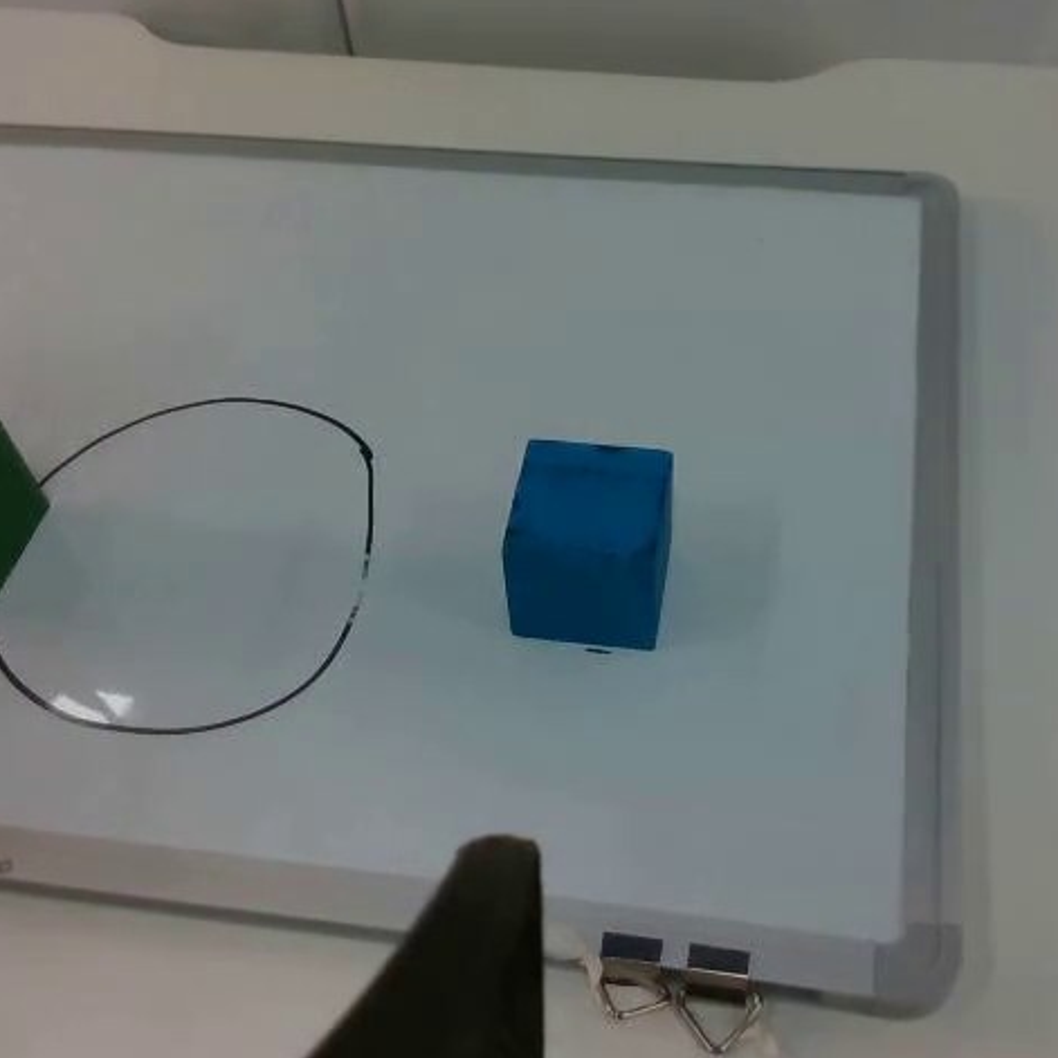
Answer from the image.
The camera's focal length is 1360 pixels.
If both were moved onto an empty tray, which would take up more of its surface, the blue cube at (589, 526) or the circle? the circle
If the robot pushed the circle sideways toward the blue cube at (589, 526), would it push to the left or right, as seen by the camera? right
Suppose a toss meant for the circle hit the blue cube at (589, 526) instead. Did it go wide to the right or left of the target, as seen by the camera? right
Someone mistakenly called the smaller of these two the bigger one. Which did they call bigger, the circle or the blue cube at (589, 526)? the blue cube
